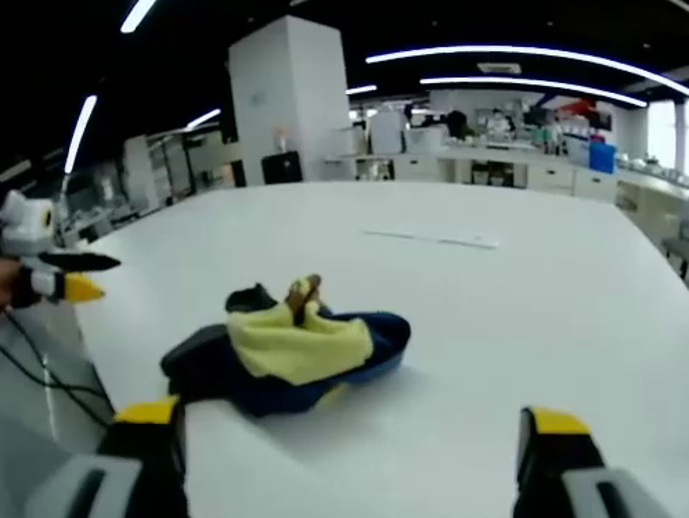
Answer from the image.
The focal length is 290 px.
how far away is the point at column 169, row 189 from the camera in this shot
In m, please. -> Along the camera's viewing axis, the point at column 169, row 189 is 5.10 metres out.
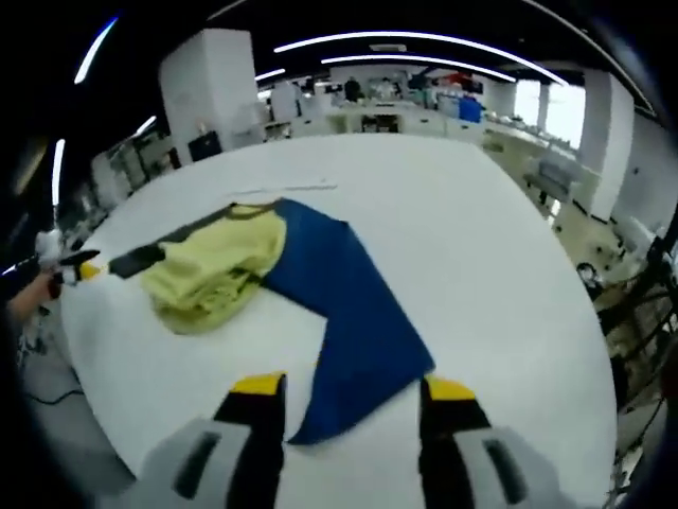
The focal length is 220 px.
how far away is the point at column 306, row 303 from the camera in this shot
In m, please. -> Along the camera's viewing axis, the point at column 306, row 303 is 0.22 metres out.
